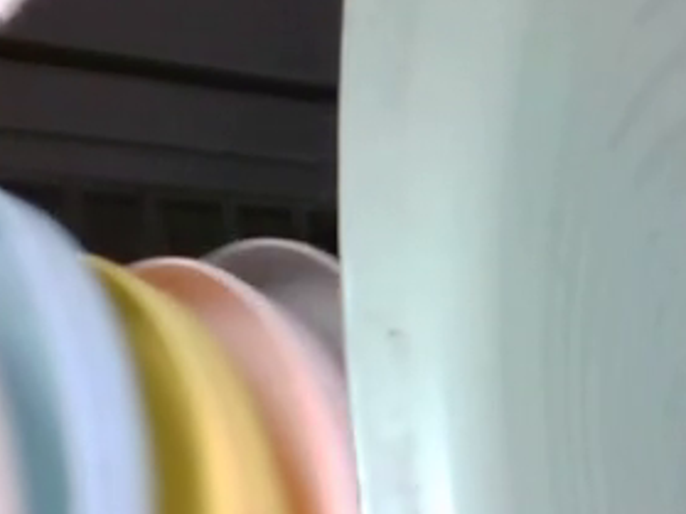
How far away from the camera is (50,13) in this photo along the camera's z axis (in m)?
0.555

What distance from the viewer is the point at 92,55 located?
0.547m

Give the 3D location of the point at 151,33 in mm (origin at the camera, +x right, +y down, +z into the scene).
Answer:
(-72, -84, 573)

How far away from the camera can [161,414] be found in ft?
1.082

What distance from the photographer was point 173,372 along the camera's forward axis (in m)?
0.335

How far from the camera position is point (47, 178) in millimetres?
513

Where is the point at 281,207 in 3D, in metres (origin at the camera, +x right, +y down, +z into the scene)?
(-0.023, -0.018, 0.556)

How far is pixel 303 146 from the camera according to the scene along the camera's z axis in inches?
23.11

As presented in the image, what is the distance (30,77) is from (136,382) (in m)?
0.238

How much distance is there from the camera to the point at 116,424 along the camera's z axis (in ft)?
1.031

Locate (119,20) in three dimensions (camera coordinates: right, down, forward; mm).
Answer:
(-83, -88, 569)

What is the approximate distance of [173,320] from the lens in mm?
344

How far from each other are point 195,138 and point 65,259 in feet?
0.751

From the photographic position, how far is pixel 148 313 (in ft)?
1.125

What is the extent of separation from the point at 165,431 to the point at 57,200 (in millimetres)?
206
